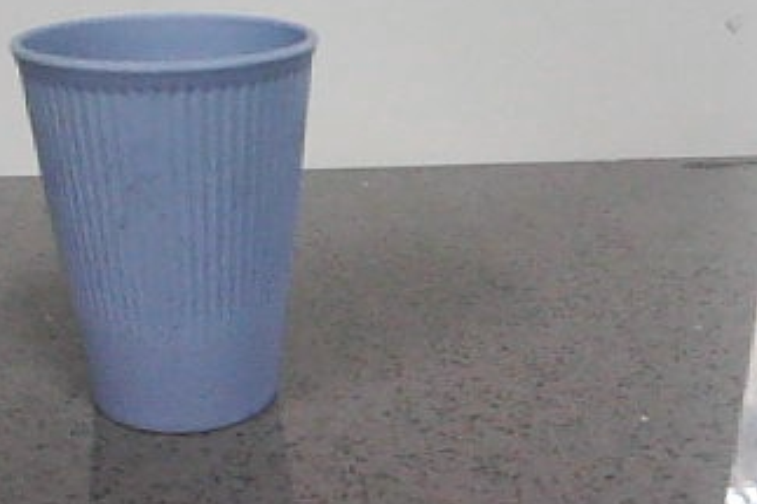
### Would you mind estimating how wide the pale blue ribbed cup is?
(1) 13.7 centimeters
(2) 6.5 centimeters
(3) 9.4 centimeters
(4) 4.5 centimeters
2

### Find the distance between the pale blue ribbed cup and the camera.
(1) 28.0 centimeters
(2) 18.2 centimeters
1

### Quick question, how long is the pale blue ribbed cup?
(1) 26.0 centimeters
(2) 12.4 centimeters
2

